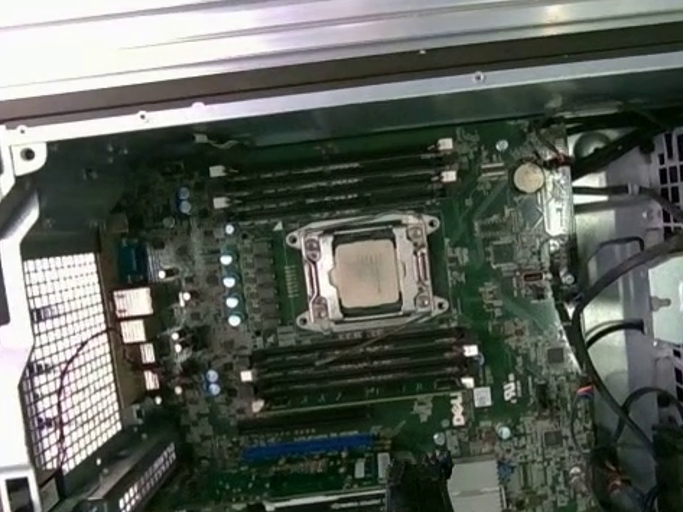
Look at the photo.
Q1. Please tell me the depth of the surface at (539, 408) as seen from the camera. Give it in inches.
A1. roughly 15.2 in

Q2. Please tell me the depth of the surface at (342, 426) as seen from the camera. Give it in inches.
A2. roughly 15.5 in

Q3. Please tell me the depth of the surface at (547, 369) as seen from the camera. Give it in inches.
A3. roughly 15.2 in

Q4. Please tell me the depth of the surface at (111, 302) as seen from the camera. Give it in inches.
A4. roughly 14.5 in

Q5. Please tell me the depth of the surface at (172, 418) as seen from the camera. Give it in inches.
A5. roughly 15.8 in

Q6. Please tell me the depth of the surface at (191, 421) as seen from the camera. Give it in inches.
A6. roughly 15.9 in

